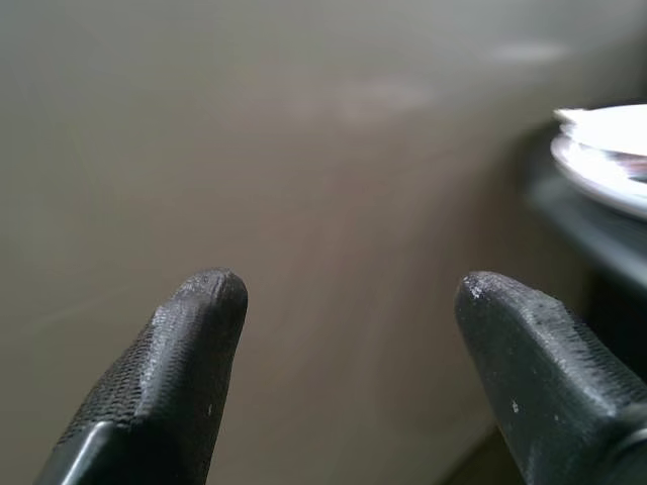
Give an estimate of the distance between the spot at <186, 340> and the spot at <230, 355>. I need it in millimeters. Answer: 24 millimeters
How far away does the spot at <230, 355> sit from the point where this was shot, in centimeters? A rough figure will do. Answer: 9 centimeters
